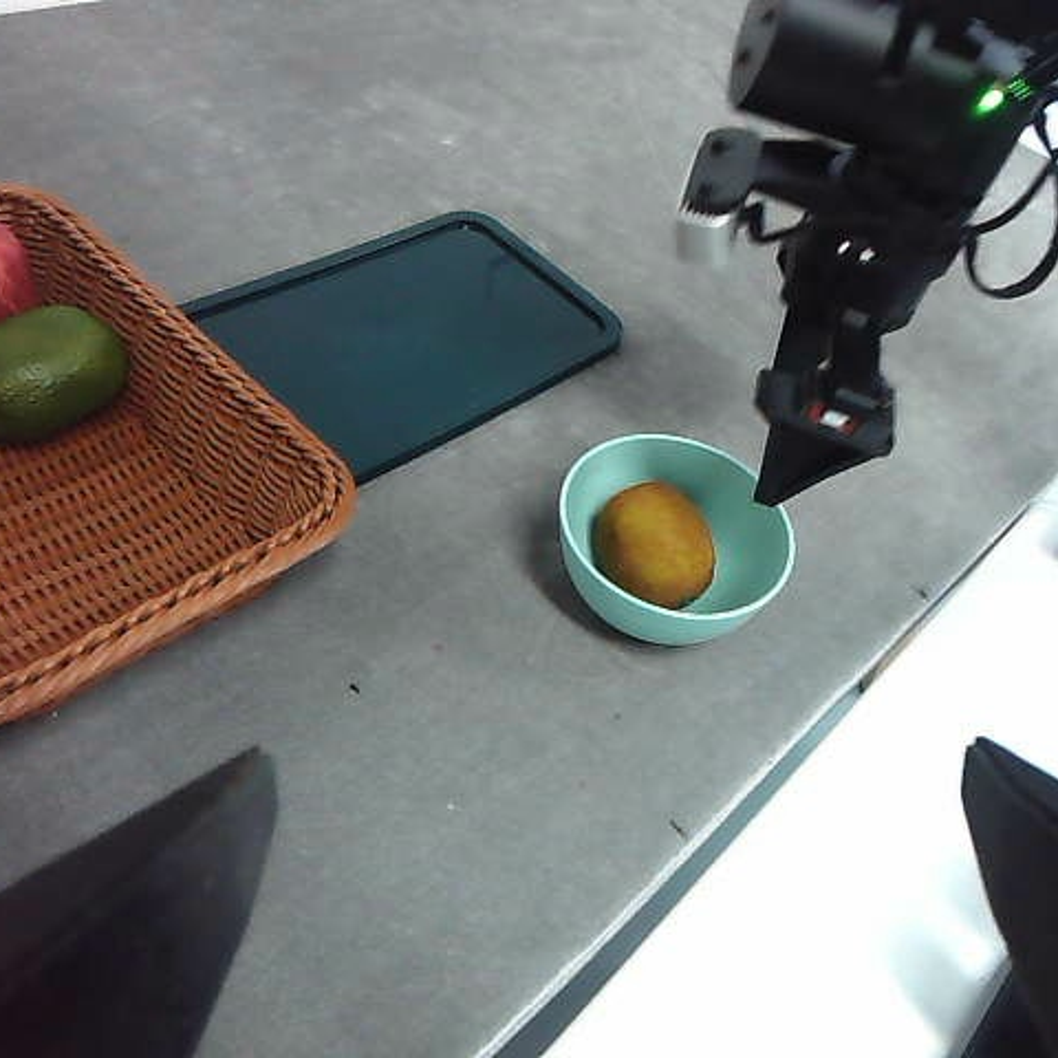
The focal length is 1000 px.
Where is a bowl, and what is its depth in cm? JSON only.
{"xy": [754, 545], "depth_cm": 52.3}
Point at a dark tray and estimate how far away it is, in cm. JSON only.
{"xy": [397, 340], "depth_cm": 61.1}
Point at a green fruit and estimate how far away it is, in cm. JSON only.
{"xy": [45, 369], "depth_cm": 46.1}
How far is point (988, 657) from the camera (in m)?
0.56
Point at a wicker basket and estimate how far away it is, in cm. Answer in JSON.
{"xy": [65, 556], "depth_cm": 45.4}
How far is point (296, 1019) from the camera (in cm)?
36.5
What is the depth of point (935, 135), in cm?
38.1
